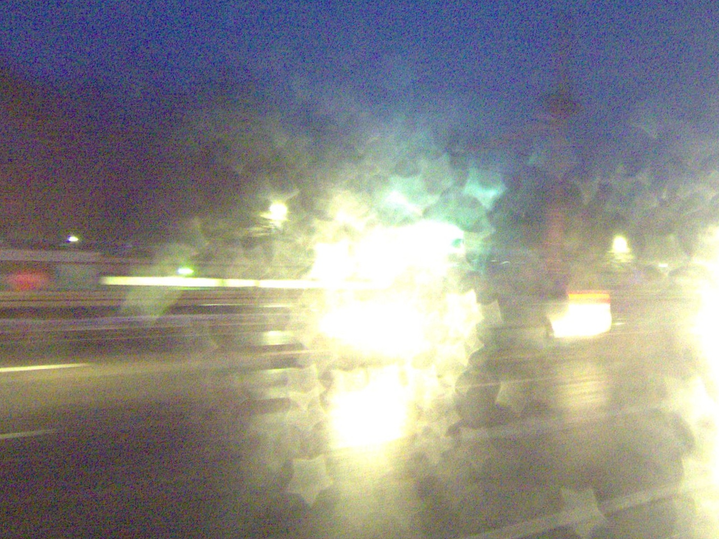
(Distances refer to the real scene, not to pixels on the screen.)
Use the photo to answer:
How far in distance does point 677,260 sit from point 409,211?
23392mm

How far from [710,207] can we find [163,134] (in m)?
39.8

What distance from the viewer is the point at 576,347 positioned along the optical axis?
29.8ft

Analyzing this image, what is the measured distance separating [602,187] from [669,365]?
1217 inches

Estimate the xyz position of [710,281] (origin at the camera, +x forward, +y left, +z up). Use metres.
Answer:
(22.25, -14.94, -0.50)

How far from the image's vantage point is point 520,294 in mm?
8337

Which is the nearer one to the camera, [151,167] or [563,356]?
[563,356]

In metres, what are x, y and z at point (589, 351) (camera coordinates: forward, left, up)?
(9.04, -3.89, -1.32)

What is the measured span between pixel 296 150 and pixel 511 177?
11829 mm

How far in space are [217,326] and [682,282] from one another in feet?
61.7

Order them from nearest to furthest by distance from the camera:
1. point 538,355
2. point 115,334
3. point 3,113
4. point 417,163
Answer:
point 538,355 < point 115,334 < point 417,163 < point 3,113

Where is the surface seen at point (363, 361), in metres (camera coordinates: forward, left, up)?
(7.70, -0.07, -1.23)

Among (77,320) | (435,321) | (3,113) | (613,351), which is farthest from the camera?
(3,113)

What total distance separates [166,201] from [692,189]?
38.1 meters

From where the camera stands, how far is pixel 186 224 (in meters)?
39.5

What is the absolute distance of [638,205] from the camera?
40959 mm

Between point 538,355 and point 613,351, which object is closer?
point 538,355

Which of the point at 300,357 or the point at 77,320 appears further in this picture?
the point at 77,320

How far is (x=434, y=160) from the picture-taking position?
1231 inches

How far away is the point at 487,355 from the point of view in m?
8.43

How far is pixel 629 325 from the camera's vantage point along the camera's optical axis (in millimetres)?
12639

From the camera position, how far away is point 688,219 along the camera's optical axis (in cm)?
3929

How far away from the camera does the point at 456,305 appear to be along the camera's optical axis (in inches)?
306
